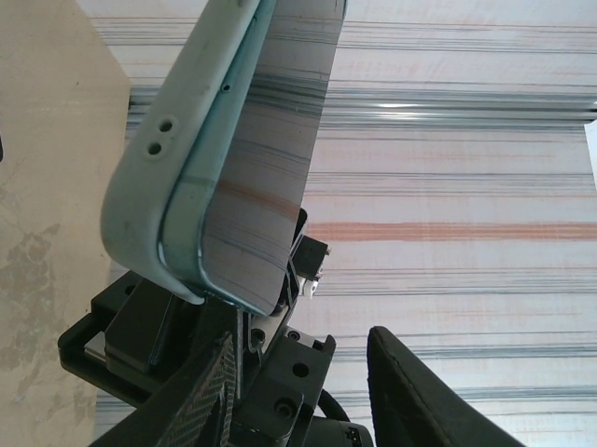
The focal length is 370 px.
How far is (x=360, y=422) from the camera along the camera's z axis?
2.056ft

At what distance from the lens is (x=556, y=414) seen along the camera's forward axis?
0.644 metres

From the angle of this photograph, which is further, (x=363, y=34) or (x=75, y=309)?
(x=363, y=34)

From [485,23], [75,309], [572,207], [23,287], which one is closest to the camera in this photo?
[23,287]

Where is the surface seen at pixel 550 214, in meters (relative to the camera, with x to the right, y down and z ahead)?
(0.518, -0.013, 0.728)

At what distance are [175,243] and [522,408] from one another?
78.3 centimetres

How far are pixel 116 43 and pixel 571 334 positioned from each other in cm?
95.5

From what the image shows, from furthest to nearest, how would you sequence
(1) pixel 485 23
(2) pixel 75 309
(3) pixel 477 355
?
1. (3) pixel 477 355
2. (1) pixel 485 23
3. (2) pixel 75 309

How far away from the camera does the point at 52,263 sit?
448 millimetres

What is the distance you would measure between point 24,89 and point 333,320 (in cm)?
56.1

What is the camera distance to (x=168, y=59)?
0.619 meters

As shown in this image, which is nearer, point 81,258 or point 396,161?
point 81,258

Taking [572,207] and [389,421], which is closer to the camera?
[389,421]

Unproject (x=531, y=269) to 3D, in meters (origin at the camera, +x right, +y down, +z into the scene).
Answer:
(0.461, 0.095, 0.701)

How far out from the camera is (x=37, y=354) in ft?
1.381

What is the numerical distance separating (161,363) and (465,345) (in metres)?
0.666

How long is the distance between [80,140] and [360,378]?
59.2cm

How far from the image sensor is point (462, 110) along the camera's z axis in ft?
2.436

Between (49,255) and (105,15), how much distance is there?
352 mm

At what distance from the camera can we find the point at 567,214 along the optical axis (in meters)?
0.729

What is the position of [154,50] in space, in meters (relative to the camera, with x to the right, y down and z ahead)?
(-0.233, -0.283, 0.598)

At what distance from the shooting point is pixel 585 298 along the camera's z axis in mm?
693

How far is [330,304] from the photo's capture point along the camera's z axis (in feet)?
2.198
